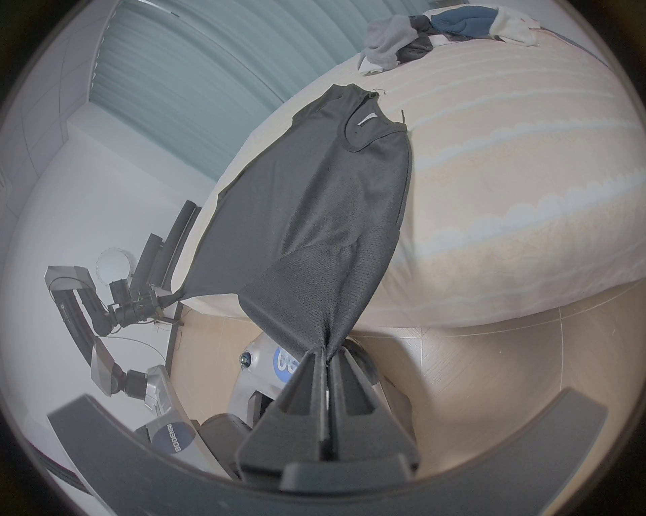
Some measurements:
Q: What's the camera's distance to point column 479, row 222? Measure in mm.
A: 90 mm
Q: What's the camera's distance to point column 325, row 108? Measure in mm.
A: 310 mm
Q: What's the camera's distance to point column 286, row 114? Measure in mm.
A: 642 mm
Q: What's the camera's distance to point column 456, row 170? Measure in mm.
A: 107 mm
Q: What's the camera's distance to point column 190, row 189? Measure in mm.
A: 1960 mm
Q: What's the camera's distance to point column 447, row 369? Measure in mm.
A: 324 mm
